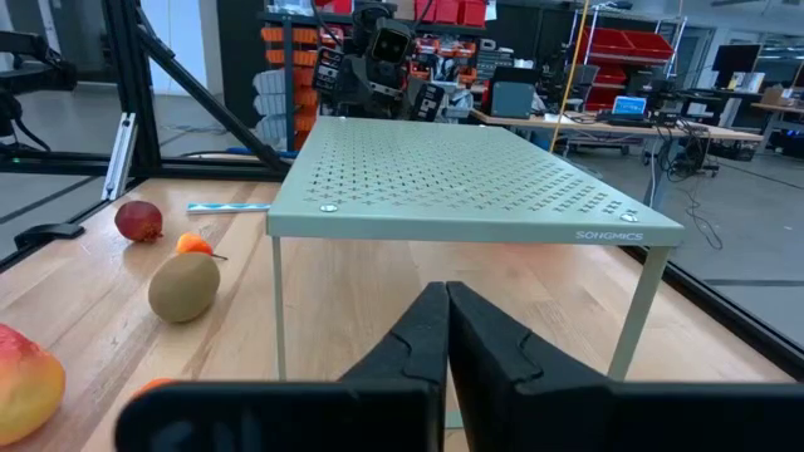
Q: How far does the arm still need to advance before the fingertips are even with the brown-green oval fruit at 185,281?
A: Approximately 20.7 cm
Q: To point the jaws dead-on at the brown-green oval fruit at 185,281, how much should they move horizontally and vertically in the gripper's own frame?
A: Left: 19.8 cm and down: 10.8 cm
